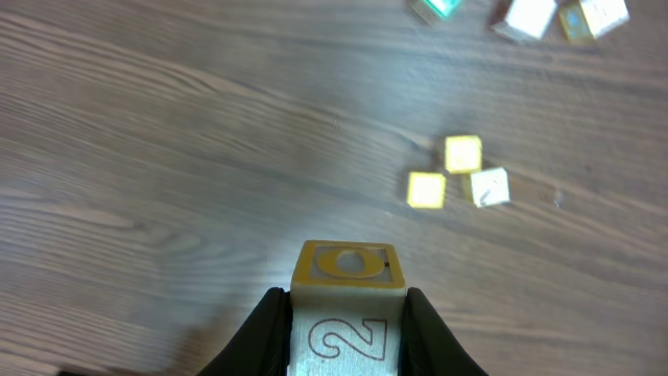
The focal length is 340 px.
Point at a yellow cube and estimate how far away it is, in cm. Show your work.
Location: (425, 197)
Endpoints: (408, 190), (445, 190)
Apparent size = 445 - 408 = 37 px
Real size: about 3.3 cm
Depth = focal length * real size / apparent size = 340 * 3.3 / 37 = 30.3 cm
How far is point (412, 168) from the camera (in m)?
0.333
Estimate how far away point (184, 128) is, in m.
0.321
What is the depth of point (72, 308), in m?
0.365
